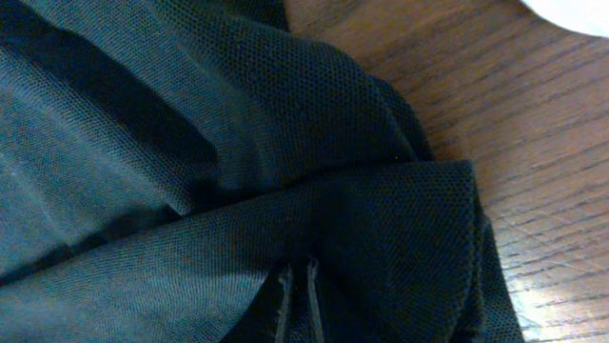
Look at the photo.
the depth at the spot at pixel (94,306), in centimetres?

Maybe 12.9 cm.

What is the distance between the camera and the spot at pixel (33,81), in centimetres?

That's 9.7 cm.

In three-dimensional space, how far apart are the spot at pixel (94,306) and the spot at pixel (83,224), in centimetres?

About 3.7 cm apart.

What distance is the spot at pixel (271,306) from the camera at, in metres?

Estimated at 0.065 m.

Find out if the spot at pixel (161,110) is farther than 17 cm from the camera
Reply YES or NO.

NO.

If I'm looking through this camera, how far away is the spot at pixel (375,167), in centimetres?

I'd estimate 7.6 cm.

